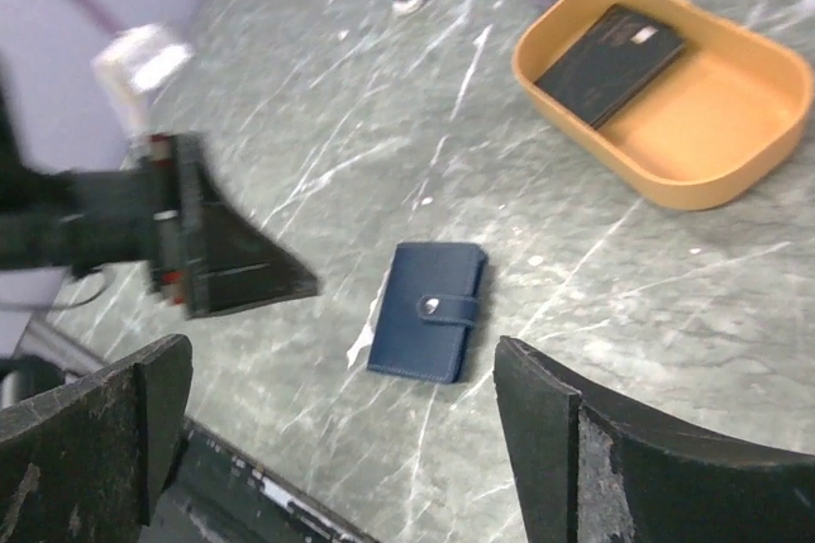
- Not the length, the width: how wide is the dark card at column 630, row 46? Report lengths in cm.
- I'd put it at 8.2 centimeters.
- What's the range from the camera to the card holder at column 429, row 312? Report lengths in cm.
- It's roughly 39.4 centimeters from the lens.
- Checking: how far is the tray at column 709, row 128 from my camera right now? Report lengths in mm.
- Its depth is about 353 millimeters.
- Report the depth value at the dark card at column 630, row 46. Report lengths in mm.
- About 379 millimeters.
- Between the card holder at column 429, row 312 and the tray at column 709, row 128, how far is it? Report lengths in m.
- It's about 0.218 meters.
